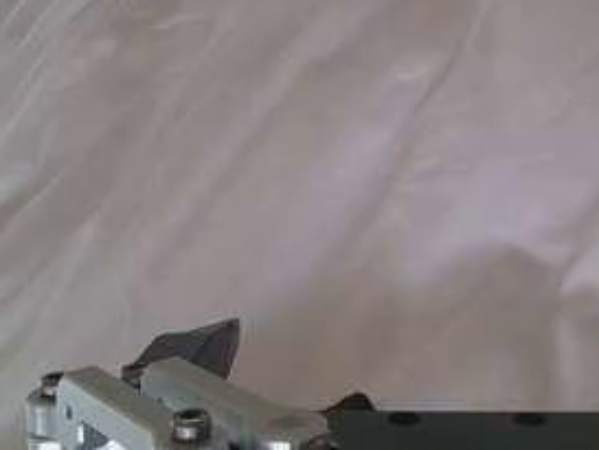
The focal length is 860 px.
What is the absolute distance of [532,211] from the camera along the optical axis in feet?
1.059

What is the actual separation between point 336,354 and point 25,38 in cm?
78.4

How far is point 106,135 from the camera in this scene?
0.631 metres

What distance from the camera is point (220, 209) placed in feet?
1.484

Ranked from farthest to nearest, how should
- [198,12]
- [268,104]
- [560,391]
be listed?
[198,12]
[268,104]
[560,391]

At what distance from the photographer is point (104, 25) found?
32.48 inches

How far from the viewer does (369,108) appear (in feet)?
1.413

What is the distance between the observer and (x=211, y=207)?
0.458 metres

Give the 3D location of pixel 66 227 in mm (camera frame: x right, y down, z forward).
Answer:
(-143, 0, 559)

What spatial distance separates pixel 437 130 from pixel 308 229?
0.075m

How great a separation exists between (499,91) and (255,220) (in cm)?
13.4

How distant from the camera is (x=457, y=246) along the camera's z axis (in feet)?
1.106

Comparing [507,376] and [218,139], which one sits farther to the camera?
[218,139]

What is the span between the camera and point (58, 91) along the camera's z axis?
76.8 centimetres

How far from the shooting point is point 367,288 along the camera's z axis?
1.165 ft

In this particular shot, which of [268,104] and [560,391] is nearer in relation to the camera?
[560,391]

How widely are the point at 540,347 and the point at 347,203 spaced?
5.46 inches

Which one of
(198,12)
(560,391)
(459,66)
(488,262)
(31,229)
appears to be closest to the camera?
(560,391)

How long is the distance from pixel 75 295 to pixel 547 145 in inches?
10.83

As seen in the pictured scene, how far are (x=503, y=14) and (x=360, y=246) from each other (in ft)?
0.461

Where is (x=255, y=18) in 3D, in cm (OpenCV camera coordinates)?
(-3.1, -14.6, 60.3)

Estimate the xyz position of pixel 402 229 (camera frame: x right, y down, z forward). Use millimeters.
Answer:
(44, 2, 364)

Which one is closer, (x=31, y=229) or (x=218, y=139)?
(x=218, y=139)
